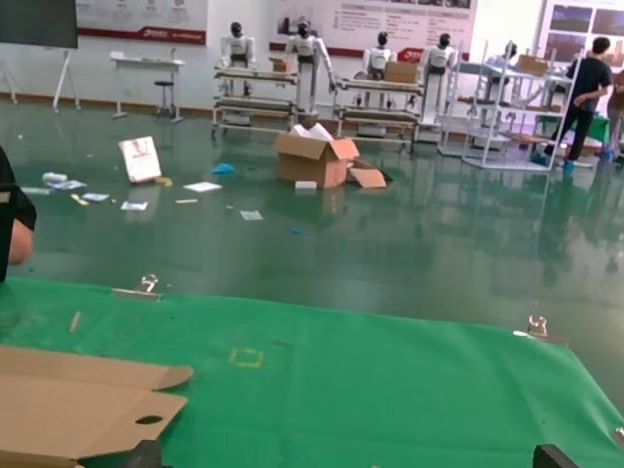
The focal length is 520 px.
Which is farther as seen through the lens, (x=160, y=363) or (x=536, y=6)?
(x=536, y=6)

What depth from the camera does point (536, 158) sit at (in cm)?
576.2

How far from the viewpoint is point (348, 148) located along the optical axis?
4.372 m

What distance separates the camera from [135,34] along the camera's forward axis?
6168mm

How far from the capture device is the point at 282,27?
598.9 cm

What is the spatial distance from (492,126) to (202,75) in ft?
11.197

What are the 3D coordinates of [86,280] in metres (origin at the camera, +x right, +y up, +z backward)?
(-1.089, -0.225, -2.517)

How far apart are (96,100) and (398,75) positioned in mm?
3658

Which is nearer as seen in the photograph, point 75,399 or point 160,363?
point 75,399

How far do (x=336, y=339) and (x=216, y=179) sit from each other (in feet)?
12.698

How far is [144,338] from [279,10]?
591.4 cm

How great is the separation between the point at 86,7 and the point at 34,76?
3.501ft

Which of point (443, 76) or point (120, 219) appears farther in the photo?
point (443, 76)

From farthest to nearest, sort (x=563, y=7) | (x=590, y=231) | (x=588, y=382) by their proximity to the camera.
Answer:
(x=563, y=7), (x=590, y=231), (x=588, y=382)

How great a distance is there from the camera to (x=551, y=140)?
5347mm

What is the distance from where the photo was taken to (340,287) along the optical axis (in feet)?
8.781

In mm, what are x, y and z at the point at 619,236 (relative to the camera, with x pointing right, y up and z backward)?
(2292, -20, -3851)

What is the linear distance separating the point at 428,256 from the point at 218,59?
4.178m

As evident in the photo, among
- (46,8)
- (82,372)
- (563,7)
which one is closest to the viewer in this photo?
(82,372)

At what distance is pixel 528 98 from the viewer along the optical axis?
17.616 ft

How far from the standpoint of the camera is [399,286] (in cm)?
275.4

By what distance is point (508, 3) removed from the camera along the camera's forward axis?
5572mm

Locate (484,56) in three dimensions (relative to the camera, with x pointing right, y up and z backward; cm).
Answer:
(190.8, 196.1, -573.3)
